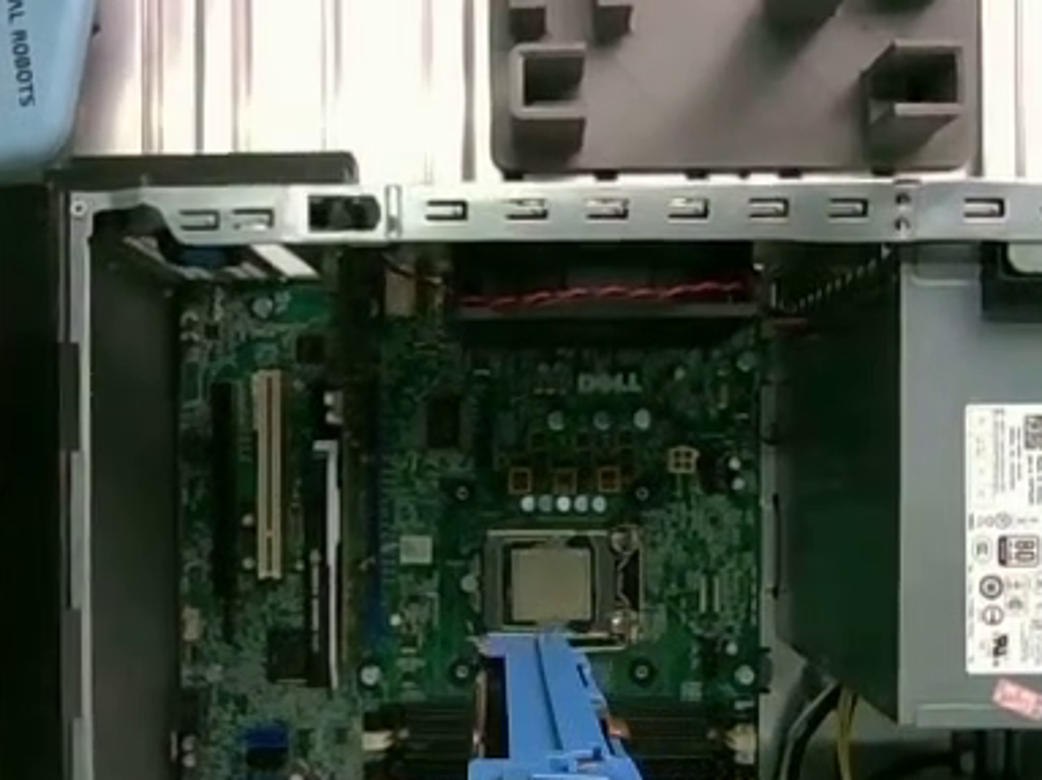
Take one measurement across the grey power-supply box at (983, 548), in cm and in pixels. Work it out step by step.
True size ≈ 13.3 cm
Edges: (983, 262), (983, 727)
Size in pixels = 727 − 262 = 465 px
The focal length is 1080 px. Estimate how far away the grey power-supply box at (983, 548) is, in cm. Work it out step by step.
Distance = focal length × true size / size in pixels = 1080 × 13.3 / 465 = 30.9 cm
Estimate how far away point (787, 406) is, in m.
0.443
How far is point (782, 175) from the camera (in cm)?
46.4
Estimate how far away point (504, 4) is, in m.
0.454
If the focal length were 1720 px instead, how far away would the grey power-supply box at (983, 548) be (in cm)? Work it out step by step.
Distance = focal length × true size / size in pixels = 1720 × 13.3 / 465 = 49.2 cm
